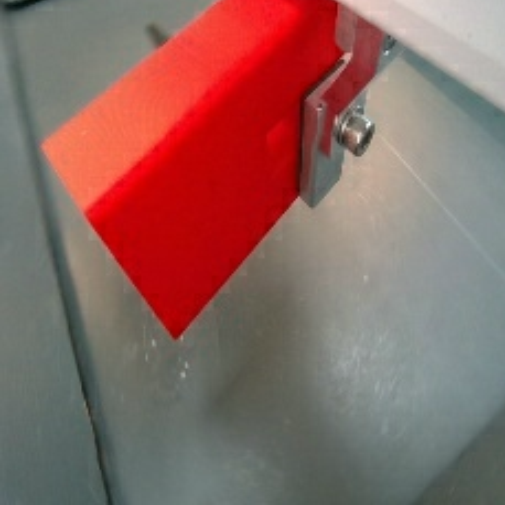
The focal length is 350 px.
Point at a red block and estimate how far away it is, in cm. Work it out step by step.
Location: (190, 159)
Opposite edges: (106, 242), (338, 53)
Size in the image = √((338 - 106)² + (242 - 53)²) = 299 px
Physical size ≈ 8.7 cm
Depth = focal length · physical size / size in the image = 350 · 8.7 / 299 = 10.2 cm
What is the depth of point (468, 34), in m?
0.07
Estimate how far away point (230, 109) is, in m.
0.10
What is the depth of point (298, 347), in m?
0.21
